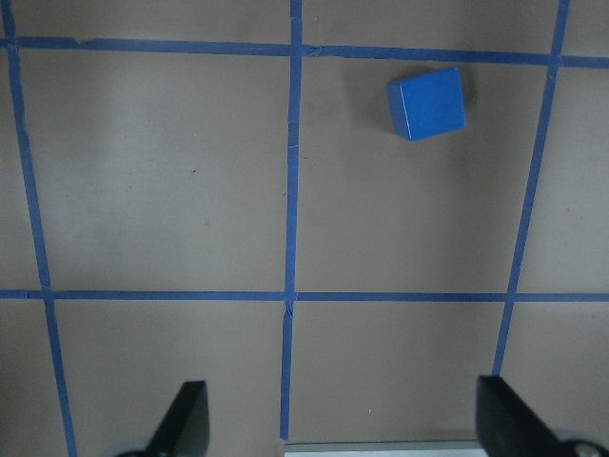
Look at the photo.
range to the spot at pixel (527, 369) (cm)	50.8
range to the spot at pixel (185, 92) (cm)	39.7
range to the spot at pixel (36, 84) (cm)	38.9
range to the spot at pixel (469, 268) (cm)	46.5
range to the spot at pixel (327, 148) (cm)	41.9
